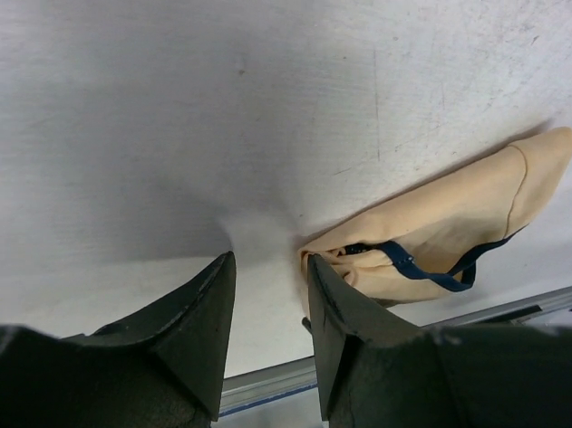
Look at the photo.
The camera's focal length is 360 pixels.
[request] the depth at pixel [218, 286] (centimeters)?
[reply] about 10.9 centimeters
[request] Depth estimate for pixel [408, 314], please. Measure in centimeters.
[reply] about 31.7 centimeters
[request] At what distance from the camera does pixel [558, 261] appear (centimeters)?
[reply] about 37.3 centimeters
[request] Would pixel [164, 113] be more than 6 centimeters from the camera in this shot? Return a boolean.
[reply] true
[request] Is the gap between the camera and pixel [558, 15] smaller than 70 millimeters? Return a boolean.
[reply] false
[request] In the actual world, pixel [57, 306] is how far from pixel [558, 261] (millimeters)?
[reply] about 446 millimeters
